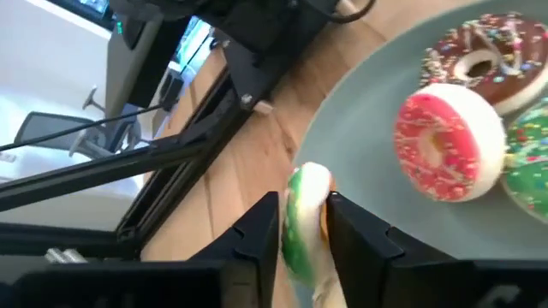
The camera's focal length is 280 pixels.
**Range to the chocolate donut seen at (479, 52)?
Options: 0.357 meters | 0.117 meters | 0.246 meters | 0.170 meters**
0.117 meters

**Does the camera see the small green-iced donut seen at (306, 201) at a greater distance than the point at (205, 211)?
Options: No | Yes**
No

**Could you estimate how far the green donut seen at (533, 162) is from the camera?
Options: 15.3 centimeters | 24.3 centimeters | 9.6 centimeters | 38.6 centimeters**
9.6 centimeters

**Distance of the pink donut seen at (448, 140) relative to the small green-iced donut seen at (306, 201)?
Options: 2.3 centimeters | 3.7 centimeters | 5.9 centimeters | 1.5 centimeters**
5.9 centimeters

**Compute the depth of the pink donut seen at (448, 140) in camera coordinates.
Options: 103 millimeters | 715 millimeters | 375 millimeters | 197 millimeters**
103 millimeters

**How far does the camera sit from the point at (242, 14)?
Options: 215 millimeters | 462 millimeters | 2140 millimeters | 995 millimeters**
215 millimeters

